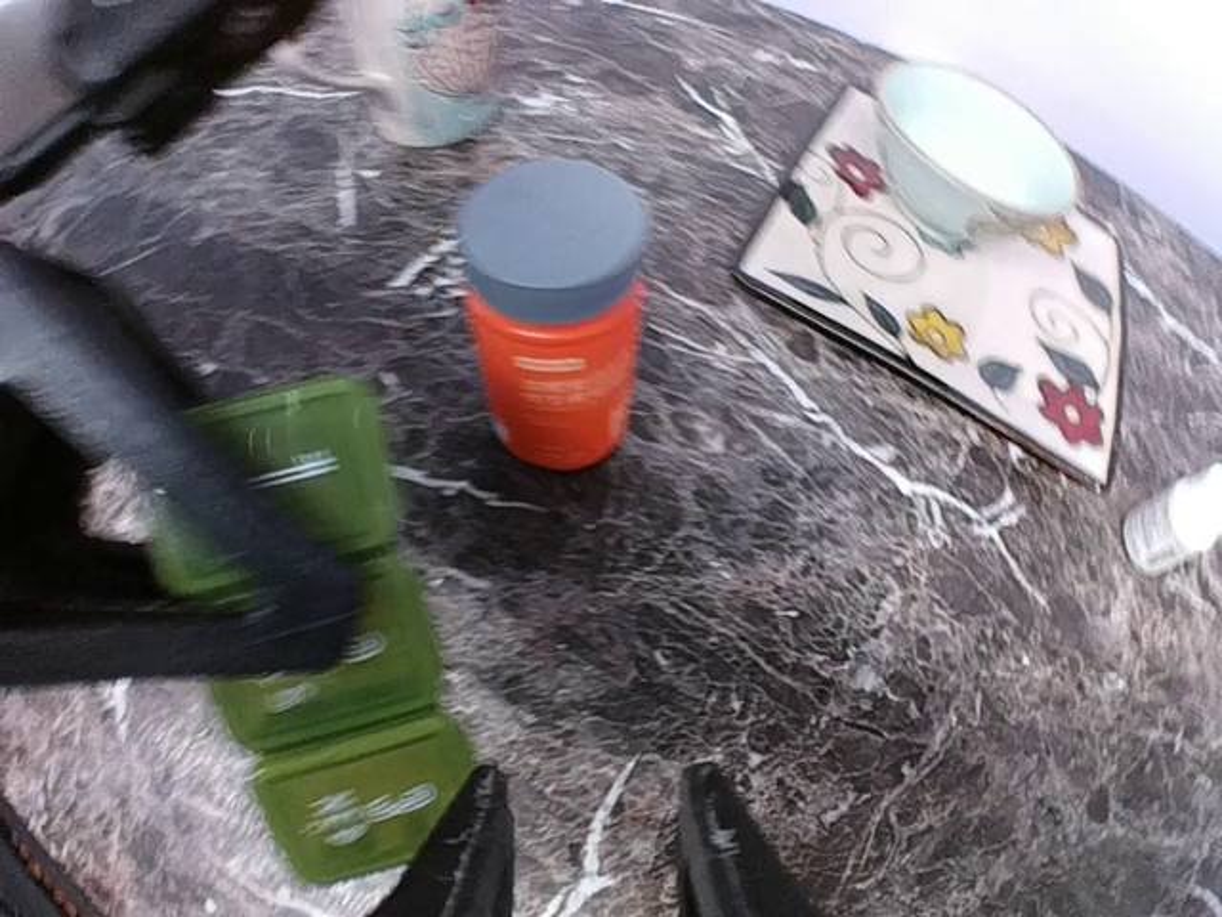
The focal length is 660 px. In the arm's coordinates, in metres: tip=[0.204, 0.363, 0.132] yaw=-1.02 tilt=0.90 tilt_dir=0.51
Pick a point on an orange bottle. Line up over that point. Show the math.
Orange bottle: pixel (554, 234)
Where the gripper would land: (578, 774)
Error right in the image ≈ -0.010 m
Error up in the image ≈ 0.129 m
Image right, in the arm's axes = (cos(yaw), sin(yaw)) = (cos(-1.02), sin(-1.02)) = (0.523, -0.852)
Image up, in the arm's axes = (-sin(yaw), cos(yaw)) = (0.852, 0.523)
Move = error right · image right + error up · image up = -0.010 · (0.523, -0.852) + 0.129 · (0.852, 0.523) = (0.105, 0.076) m
Target = tip + move = (0.204, 0.363) + (0.105, 0.076) = (0.309, 0.439) m
Distance to move = √(0.105² + 0.076²) = 0.130 m
Already lined up (within 0.02 m)? 0.130 ≥ 0.02, so no
